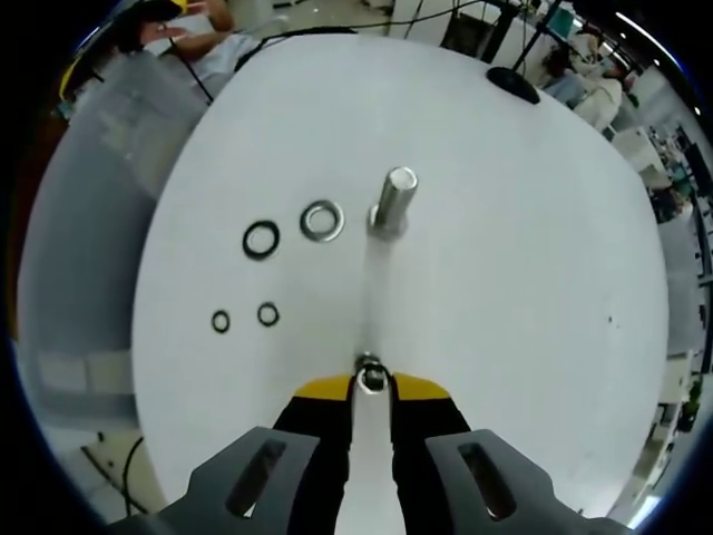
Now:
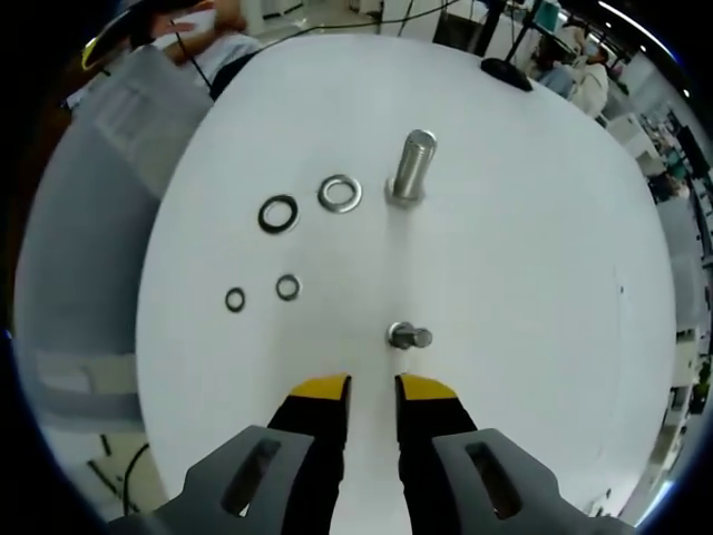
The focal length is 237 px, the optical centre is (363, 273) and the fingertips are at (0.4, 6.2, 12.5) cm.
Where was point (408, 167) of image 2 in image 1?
[388, 204]
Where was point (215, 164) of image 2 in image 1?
[204, 181]
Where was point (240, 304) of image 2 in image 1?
[225, 326]
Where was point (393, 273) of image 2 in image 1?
[370, 305]
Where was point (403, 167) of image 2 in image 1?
[383, 203]
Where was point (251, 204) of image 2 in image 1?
[235, 228]
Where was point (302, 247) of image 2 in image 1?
[283, 275]
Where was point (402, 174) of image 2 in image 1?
[383, 208]
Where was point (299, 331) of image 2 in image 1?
[279, 354]
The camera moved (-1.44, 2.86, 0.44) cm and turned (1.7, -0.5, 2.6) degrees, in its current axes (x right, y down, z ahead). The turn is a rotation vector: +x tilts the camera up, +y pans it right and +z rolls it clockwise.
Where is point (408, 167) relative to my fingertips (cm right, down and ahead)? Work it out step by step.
Same point in image 1: (388, 204)
Lens distortion: too large to triangulate
Depth by eye ≈ 14.2 cm
Right of the camera ≈ 2.9 cm
Down from the camera ≈ -6.9 cm
From the fingertips = (right, down, depth) - fingertips = (2.9, -6.9, 14.2) - (0.4, 6.2, 12.5) = (2.5, -13.1, 1.7) cm
Between the fingers? no
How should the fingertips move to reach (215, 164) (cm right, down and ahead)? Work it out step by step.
Same point in image 1: (204, 181)
Lens distortion: too large to triangulate
Depth by eye ≈ 18.6 cm
Right of the camera ≈ -14.9 cm
Down from the camera ≈ -11.0 cm
From the fingertips = (right, down, depth) - fingertips = (-14.9, -11.0, 18.6) - (0.4, 6.2, 12.5) = (-15.3, -17.2, 6.1) cm
Between the fingers? no
